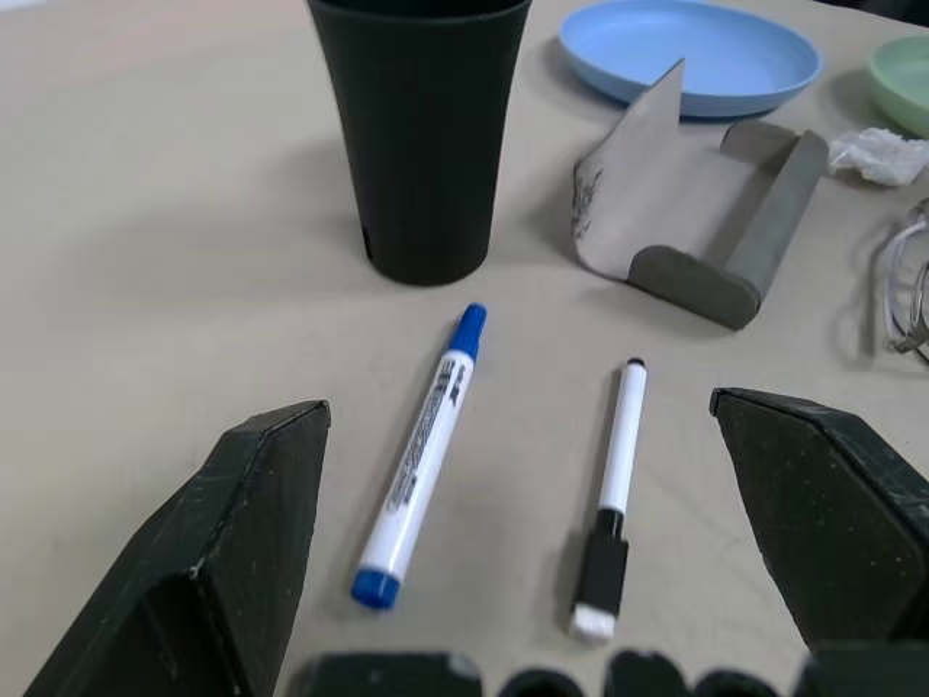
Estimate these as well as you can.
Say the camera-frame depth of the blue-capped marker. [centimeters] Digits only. 16.8
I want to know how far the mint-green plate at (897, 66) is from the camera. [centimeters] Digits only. 44.4
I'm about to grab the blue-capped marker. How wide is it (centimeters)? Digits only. 1.3
